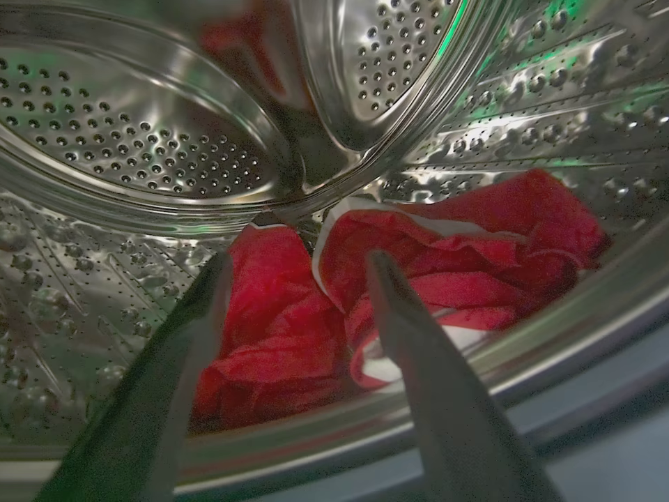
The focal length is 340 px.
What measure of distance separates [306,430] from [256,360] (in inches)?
2.06

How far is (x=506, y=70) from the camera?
33.6 cm

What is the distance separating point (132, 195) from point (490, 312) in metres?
0.347

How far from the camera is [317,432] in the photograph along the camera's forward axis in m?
0.176

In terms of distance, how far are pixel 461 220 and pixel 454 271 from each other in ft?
0.197

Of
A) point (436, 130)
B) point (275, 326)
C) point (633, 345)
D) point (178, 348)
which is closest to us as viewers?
point (178, 348)

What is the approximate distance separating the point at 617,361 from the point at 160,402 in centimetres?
17.6

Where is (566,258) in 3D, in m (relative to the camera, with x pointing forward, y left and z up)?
(0.201, -0.131, -0.004)

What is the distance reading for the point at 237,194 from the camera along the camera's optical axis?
394 millimetres

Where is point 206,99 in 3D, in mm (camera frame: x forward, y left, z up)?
(352, 136, 163)

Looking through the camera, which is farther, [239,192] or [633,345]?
[239,192]

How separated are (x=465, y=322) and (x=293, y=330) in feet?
0.337

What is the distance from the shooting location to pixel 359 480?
16.0 centimetres

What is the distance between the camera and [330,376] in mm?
206

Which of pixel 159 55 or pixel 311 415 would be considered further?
pixel 159 55

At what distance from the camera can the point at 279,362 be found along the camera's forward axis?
0.689 feet

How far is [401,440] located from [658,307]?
12.6 cm

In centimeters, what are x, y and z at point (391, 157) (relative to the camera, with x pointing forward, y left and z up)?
(41.4, -6.8, 11.2)

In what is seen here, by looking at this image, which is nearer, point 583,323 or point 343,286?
point 583,323

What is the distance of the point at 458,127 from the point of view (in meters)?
0.375

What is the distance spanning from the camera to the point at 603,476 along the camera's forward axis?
0.136 meters

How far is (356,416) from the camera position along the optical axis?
183 mm

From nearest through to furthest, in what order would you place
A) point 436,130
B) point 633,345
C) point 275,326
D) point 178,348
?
point 178,348
point 633,345
point 275,326
point 436,130
